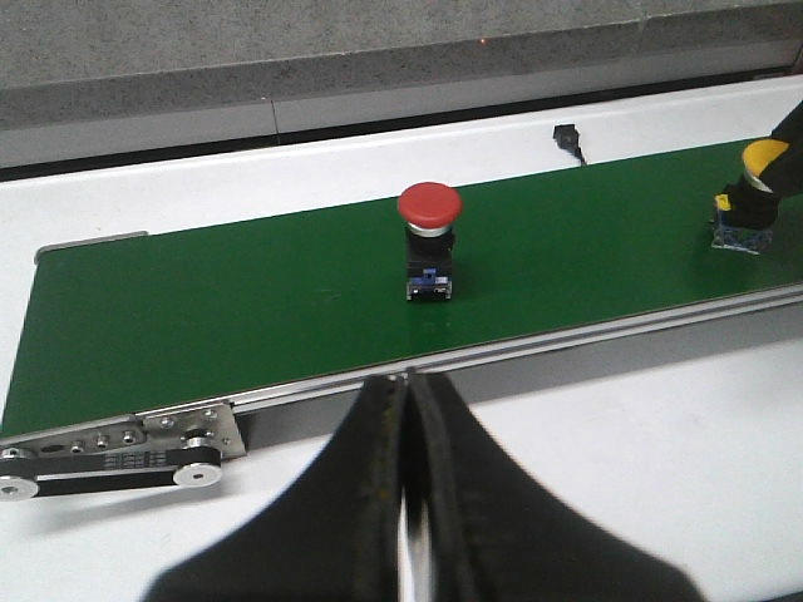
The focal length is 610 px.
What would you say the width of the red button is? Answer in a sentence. The real width of the red button is roughly 3.7 cm.
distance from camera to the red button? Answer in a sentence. Seen from the camera, the red button lies at a depth of 35.2 cm.
